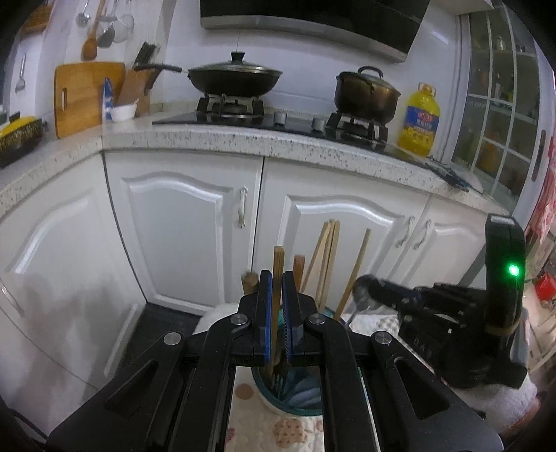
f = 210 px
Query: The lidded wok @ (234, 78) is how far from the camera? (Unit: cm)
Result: 51.4 cm
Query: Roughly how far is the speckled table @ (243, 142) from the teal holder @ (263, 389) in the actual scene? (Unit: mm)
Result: 401 mm
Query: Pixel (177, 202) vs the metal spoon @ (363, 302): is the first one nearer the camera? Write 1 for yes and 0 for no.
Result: 0
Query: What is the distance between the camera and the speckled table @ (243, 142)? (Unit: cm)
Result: 39.8 cm
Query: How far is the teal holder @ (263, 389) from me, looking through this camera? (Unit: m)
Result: 0.153 m
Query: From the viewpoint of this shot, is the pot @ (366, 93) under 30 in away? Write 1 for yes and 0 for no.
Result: 1
